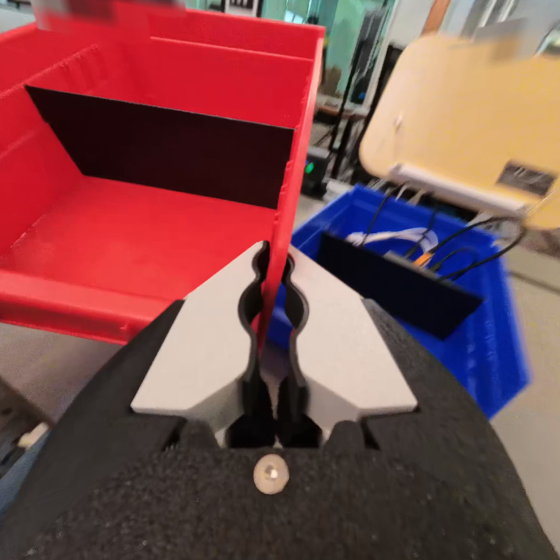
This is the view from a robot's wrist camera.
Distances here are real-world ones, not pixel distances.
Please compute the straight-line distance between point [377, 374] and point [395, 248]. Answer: Roughly 43.3 cm
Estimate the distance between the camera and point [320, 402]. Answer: Roughly 7.0 cm
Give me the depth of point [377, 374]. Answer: Roughly 7.2 cm
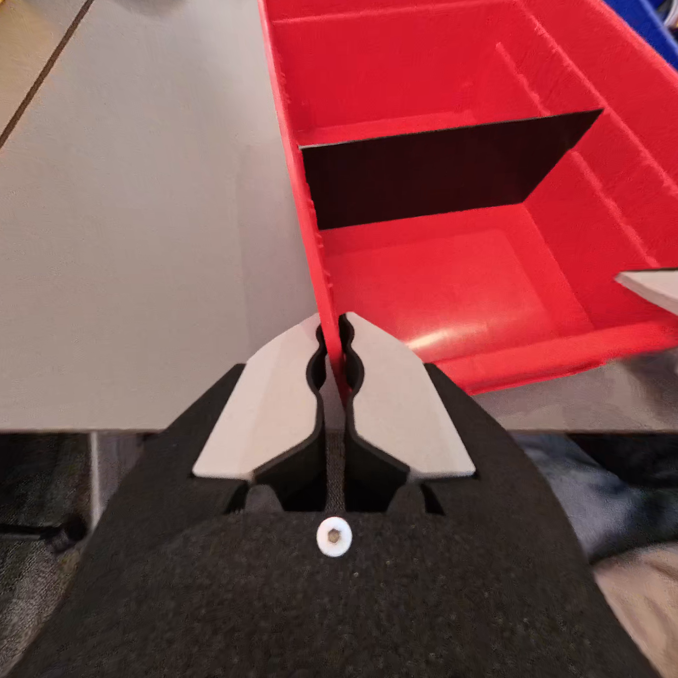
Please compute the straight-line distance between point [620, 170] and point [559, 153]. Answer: Roughly 4.3 cm
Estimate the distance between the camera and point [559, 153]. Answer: Roughly 20.4 cm
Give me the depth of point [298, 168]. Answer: Roughly 13.8 cm
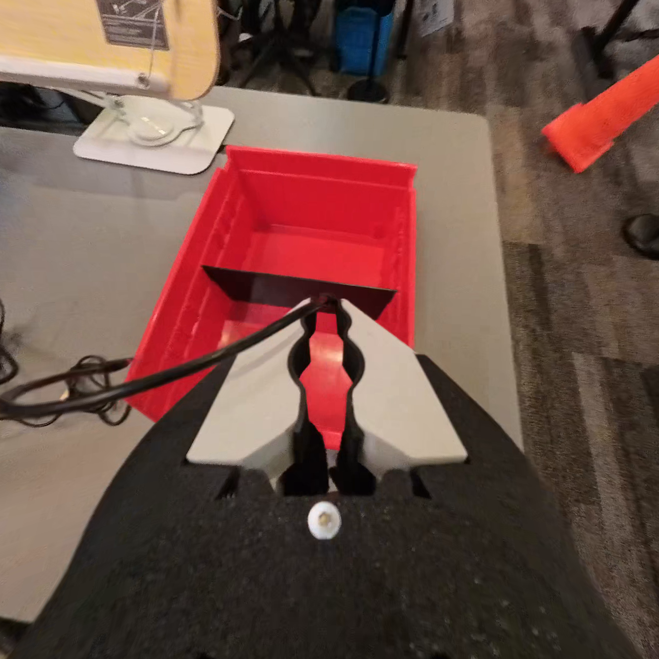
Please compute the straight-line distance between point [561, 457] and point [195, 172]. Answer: Roughly 126.8 cm
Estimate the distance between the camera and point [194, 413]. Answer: Roughly 7.4 cm
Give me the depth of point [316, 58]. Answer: Roughly 174.1 cm
